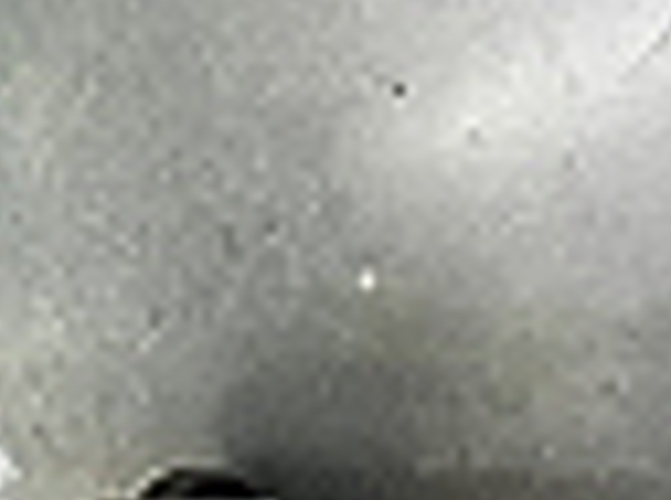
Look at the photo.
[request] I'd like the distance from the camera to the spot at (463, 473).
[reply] The depth is 0.783 meters.
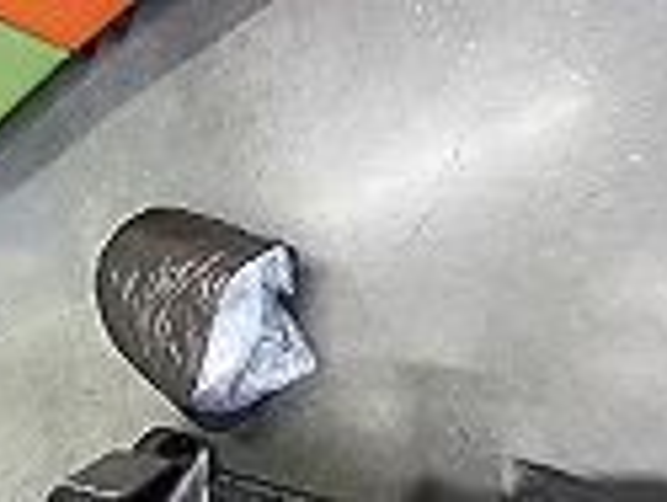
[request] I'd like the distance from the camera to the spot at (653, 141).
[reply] The depth is 0.599 meters.
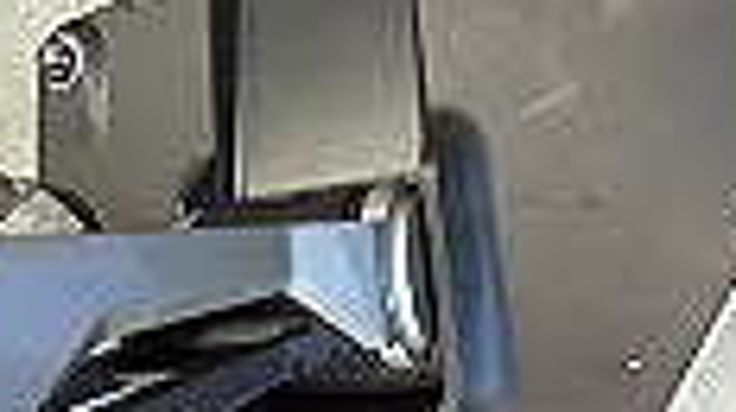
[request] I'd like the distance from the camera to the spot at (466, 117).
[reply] The depth is 0.407 meters.
